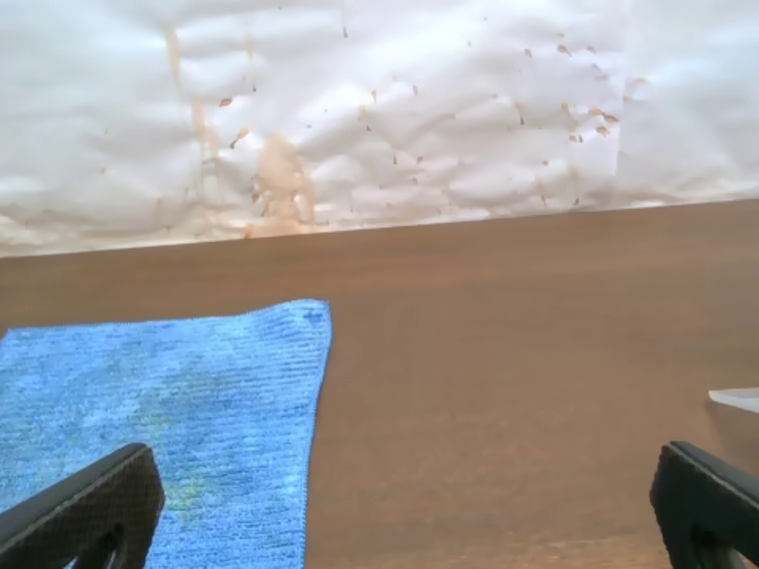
Is the separation between the cloth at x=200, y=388 and the tool tip below 130 millimetres? Write 1 for yes and 0 for no. 0
